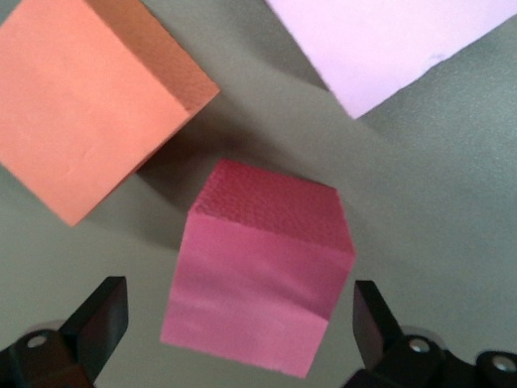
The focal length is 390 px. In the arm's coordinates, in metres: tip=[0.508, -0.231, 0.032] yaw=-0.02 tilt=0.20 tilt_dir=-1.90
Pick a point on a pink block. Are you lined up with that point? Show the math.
Pink block: pixel (267, 258)
Going straight down, the gripper lands at: (241, 299)
Offset right in the image ≈ 0.013 m
Offset up in the image ≈ 0.033 m
Image right, in the arm's axes = (cos(yaw), sin(yaw)) = (cos(-0.02), sin(-0.02)) = (1.000, -0.020)
Image up, in the arm's axes = (-sin(yaw), cos(yaw)) = (0.020, 1.000)
Move = offset right × image right + offset up × image up = 0.013 × (1.000, -0.020) + 0.033 × (0.020, 1.000) = (0.014, 0.033) m
New position = tip + move = (0.508, -0.231) + (0.014, 0.033) = (0.522, -0.198) m
Distance to move = √(0.014² + 0.033²) = 0.036 m
Lined up (within 0.02 m)? 0.036 ≥ 0.02, so no
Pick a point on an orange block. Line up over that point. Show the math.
Orange block: pixel (77, 89)
Going straight down, the gripper lands at: (241, 299)
Offset right in the image ≈ -0.045 m
Offset up in the image ≈ 0.093 m
Image right, in the arm's axes = (cos(yaw), sin(yaw)) = (cos(-0.02), sin(-0.02)) = (1.000, -0.020)
Image up, in the arm's axes = (-sin(yaw), cos(yaw)) = (0.020, 1.000)
Move = offset right × image right + offset up × image up = -0.045 × (1.000, -0.020) + 0.093 × (0.020, 1.000) = (-0.043, 0.094) m
New position = tip + move = (0.508, -0.231) + (-0.043, 0.094) = (0.465, -0.137) m
Distance to move = √((-0.043)² + 0.094²) = 0.103 m
Lined up before the move (within 0.02 m)? 0.103 ≥ 0.02, so no
